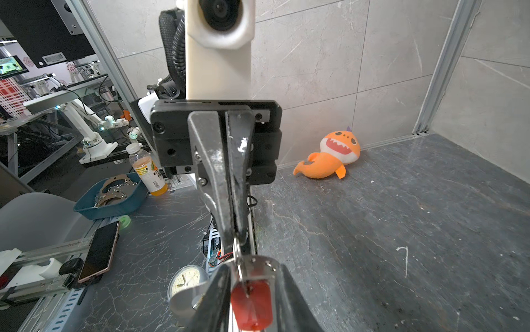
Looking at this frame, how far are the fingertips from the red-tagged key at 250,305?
13 mm
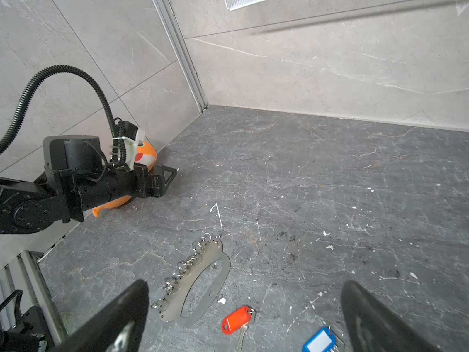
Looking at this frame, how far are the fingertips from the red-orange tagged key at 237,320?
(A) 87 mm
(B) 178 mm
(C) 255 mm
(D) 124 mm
(C) 255 mm
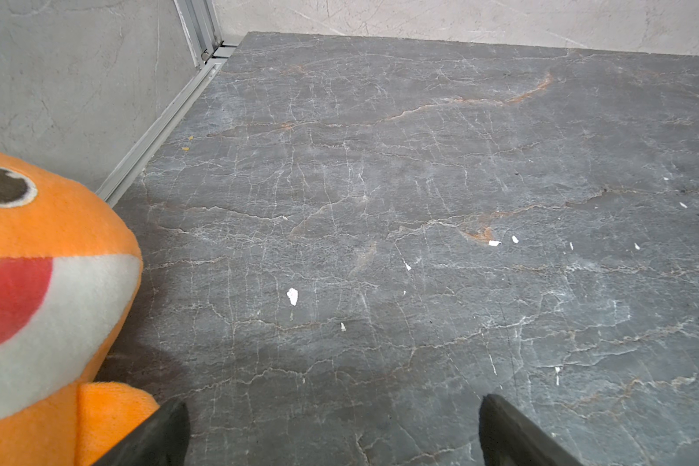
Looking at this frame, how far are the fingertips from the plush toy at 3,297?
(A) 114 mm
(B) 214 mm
(A) 114 mm
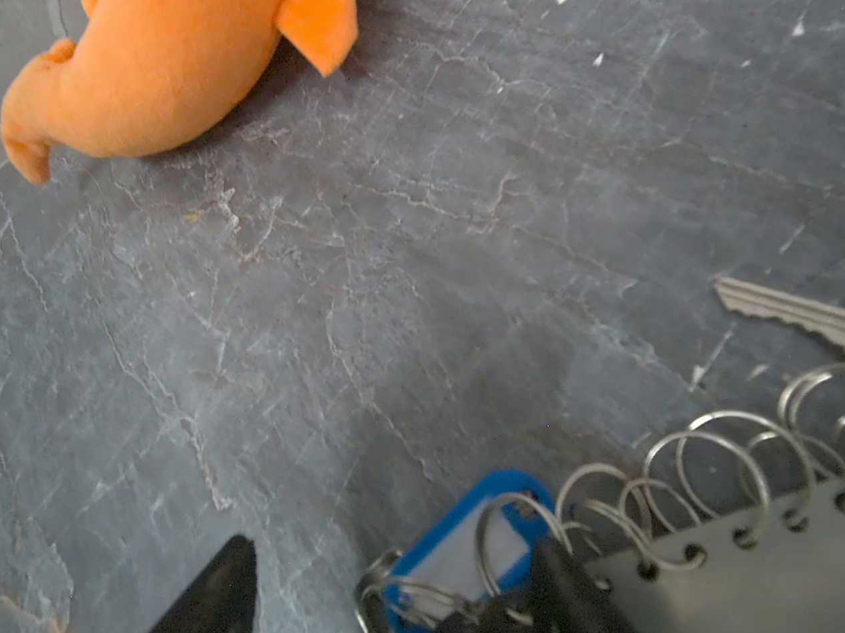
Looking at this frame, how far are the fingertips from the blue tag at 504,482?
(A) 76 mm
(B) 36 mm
(B) 36 mm
